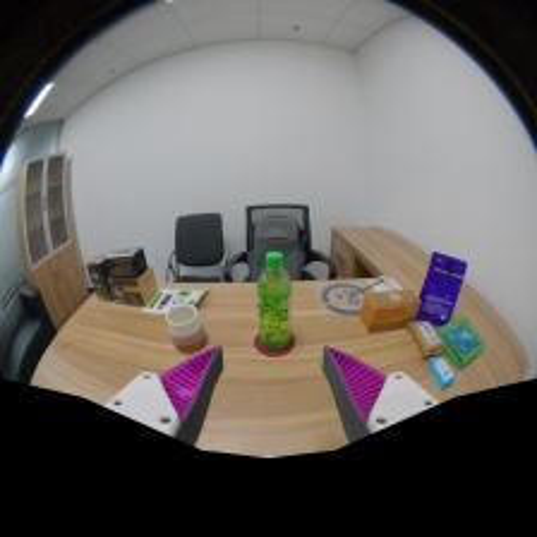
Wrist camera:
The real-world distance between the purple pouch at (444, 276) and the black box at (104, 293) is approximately 104.4cm.
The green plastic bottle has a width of 6.2cm.
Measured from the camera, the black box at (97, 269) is 51.1cm away.
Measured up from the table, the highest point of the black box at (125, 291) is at 8.8cm.
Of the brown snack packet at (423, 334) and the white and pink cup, the brown snack packet is less tall.
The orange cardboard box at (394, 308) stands 7.9cm high.
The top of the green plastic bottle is 19.7cm above the table.
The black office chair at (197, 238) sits 146.2cm from the camera.
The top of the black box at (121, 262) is 16.9cm above the table.
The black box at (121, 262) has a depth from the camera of 50.1cm.
